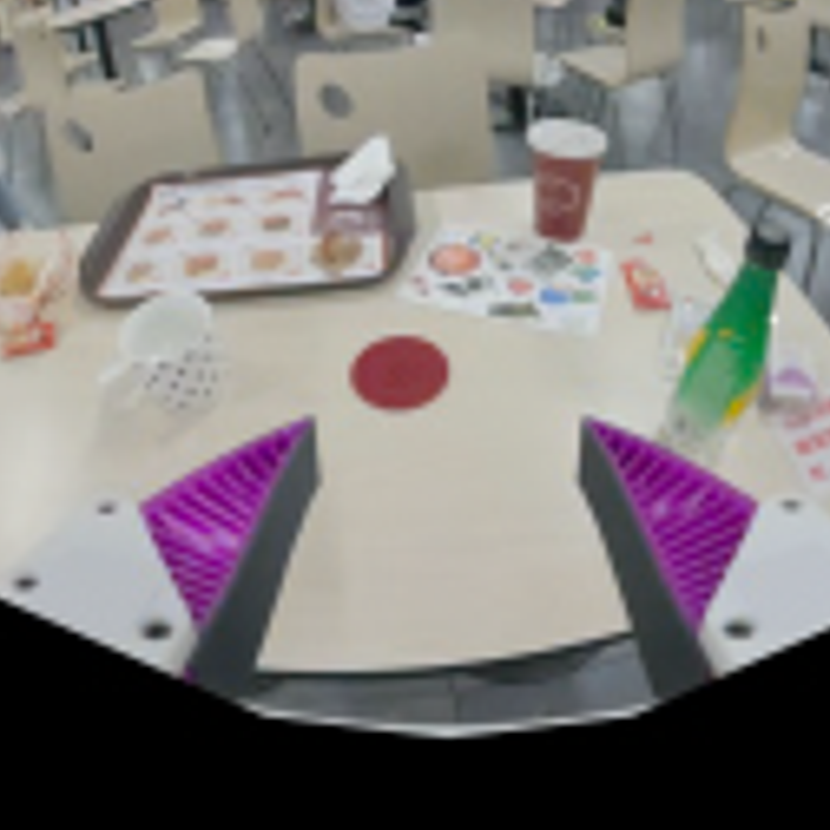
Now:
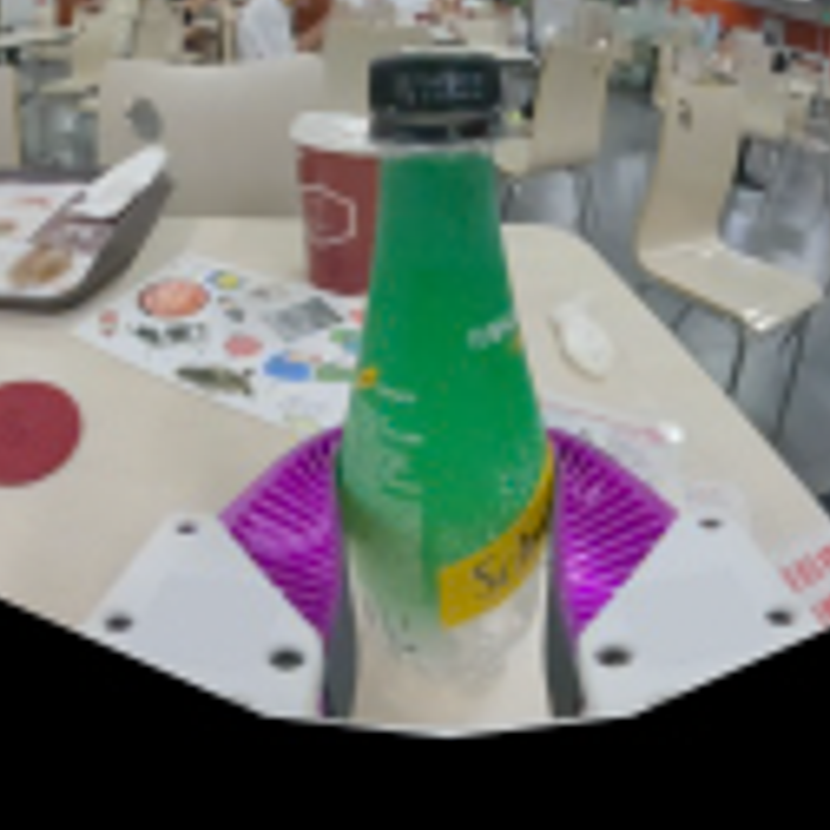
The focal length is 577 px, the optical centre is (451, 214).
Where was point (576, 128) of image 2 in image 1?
[663, 39]
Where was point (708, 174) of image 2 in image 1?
[783, 85]
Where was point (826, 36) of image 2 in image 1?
out of view
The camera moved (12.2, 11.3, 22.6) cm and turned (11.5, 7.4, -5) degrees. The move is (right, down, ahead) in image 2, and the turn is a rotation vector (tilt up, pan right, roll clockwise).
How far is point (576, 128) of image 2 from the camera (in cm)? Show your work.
In image 1: (663, 39)
Lens distortion: too large to triangulate
Estimated depth ≈ 192.6 cm
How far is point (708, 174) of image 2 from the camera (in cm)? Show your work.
In image 1: (783, 85)
Lens distortion: too large to triangulate
Estimated depth ≈ 136.1 cm
